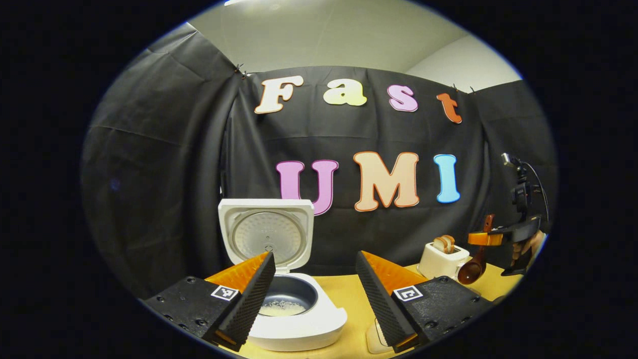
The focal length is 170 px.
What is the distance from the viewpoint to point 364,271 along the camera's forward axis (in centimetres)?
11.0

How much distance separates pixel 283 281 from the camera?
352 mm

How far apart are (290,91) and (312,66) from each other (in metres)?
0.339

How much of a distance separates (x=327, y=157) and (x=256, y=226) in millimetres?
543

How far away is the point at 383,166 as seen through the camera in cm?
76.7

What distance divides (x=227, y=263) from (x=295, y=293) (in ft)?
1.791

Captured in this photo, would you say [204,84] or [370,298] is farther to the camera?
[204,84]

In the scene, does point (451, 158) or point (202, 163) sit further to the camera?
point (451, 158)

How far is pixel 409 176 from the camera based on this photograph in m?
0.767

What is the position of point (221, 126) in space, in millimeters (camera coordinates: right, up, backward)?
(-527, 328, -724)

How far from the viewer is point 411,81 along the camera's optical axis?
835 millimetres

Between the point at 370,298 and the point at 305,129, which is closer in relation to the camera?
the point at 370,298

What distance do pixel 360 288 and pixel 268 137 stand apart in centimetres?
95.7

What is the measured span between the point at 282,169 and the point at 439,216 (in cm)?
94.3

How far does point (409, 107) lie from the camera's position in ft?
2.675

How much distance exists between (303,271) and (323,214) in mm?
385

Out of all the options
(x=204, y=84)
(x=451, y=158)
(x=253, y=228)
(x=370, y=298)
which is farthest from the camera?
(x=451, y=158)

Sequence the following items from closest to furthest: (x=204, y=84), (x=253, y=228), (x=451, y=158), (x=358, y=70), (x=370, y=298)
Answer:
1. (x=370, y=298)
2. (x=253, y=228)
3. (x=204, y=84)
4. (x=451, y=158)
5. (x=358, y=70)

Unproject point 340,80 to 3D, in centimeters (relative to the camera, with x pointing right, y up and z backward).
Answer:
(14.1, 71.5, -84.8)

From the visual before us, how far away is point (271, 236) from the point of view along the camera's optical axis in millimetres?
371

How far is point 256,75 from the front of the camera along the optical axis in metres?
0.932

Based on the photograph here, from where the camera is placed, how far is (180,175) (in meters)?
0.457

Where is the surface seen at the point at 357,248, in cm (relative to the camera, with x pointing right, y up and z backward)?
(20.3, -40.6, -74.9)
